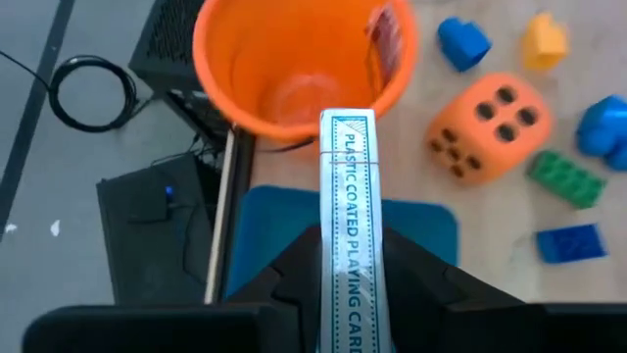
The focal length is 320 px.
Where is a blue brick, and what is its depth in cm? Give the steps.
Location: (569, 244)
Edge pixels: (568, 228), (573, 260)
Apparent size = √((573 - 568)² + (260 - 228)²) = 32 px
Real size ≈ 3.0 cm
Depth = focal length × real size / apparent size = 320 × 3.0 / 32 = 30.0 cm
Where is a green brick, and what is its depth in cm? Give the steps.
Location: (571, 181)
Edge pixels: (557, 194), (574, 165)
Apparent size = √((574 - 557)² + (194 - 165)²) = 34 px
Real size ≈ 3.4 cm
Depth = focal length × real size / apparent size = 320 × 3.4 / 34 = 32.0 cm
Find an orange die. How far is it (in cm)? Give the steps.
Location: (493, 126)
Edge pixels: (459, 94), (519, 162)
Apparent size = √((519 - 459)² + (162 - 94)²) = 91 px
Real size ≈ 7.7 cm
Depth = focal length × real size / apparent size = 320 × 7.7 / 91 = 27.1 cm
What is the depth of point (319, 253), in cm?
8.6
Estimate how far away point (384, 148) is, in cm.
35.0
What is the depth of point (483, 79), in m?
0.282
